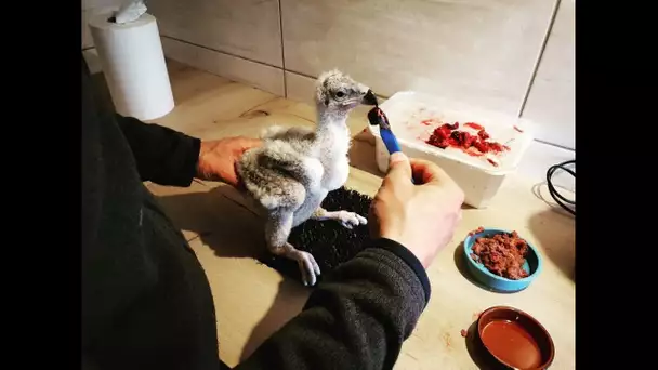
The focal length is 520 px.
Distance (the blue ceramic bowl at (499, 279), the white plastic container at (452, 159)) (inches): 7.5
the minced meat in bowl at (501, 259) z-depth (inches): 26.9
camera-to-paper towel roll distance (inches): 37.5
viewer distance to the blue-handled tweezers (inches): 27.1
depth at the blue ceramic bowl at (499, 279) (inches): 25.9
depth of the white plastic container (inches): 29.9
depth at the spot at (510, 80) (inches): 32.1
